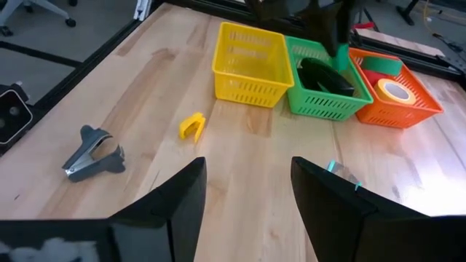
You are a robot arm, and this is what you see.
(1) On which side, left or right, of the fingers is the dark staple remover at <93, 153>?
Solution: Left!
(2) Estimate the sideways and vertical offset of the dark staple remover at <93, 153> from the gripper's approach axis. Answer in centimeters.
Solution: Shift 15.9 centimeters to the left and 5.7 centimeters down.
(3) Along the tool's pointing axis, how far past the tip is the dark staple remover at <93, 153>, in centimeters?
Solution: It's 13.2 centimeters.
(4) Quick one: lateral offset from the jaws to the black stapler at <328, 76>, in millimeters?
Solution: About 141 millimeters to the right, I think.
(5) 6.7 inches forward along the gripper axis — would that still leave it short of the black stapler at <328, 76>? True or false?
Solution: True
